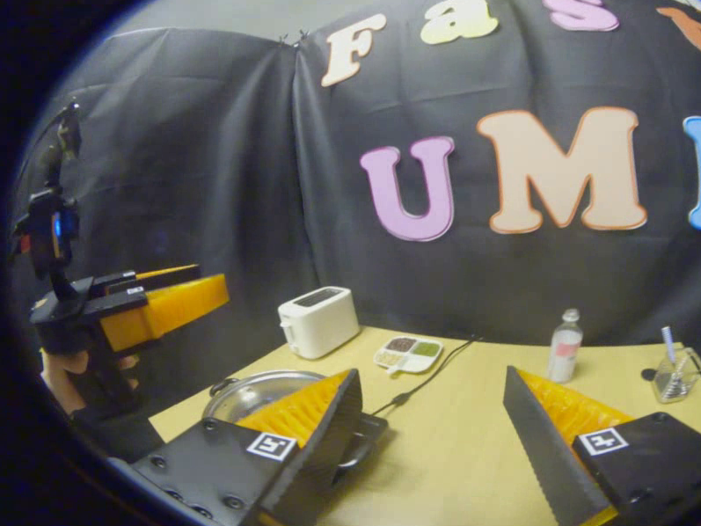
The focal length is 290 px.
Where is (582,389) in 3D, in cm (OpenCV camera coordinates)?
(44.4, 30.7, 37.0)

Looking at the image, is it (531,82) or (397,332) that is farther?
(397,332)

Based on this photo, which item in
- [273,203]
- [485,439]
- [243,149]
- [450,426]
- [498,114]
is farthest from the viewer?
[273,203]

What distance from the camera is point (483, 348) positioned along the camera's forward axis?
63.6 cm

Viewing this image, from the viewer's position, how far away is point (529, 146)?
475 mm

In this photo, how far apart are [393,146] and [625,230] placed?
0.635m

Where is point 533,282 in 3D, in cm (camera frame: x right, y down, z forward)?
(42.8, 5.7, 56.2)

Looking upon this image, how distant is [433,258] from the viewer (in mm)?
722

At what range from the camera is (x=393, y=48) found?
611 mm

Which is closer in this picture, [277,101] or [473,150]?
[473,150]

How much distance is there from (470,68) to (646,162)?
1.633 feet

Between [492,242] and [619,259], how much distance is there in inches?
12.53

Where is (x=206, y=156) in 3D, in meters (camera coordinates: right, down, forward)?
(-0.453, -0.339, 0.702)

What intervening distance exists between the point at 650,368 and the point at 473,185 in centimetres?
67.9

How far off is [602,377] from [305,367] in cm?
71.8

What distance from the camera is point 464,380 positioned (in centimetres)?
53.3

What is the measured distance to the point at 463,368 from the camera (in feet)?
1.891

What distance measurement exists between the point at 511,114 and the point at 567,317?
52.2 cm

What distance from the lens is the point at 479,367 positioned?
0.565 meters

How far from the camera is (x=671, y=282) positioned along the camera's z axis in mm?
312

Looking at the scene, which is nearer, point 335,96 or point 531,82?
point 531,82

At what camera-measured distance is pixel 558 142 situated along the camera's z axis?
426 mm

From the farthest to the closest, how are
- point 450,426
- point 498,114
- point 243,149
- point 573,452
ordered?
point 243,149 > point 498,114 > point 450,426 > point 573,452
